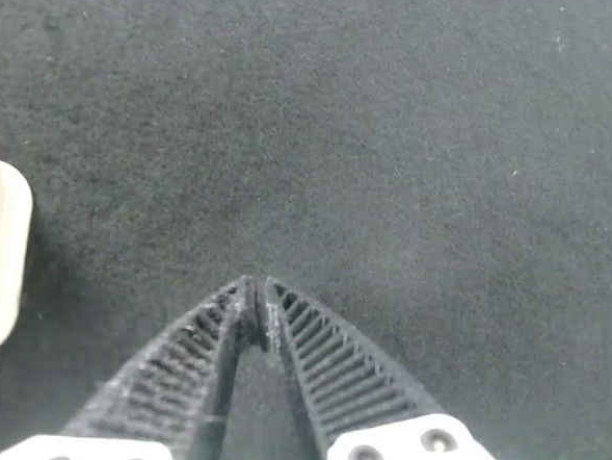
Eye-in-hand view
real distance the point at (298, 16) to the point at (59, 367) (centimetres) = 17
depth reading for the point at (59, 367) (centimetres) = 15
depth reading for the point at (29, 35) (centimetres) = 18
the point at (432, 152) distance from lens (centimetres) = 20
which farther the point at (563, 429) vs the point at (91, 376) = point at (563, 429)
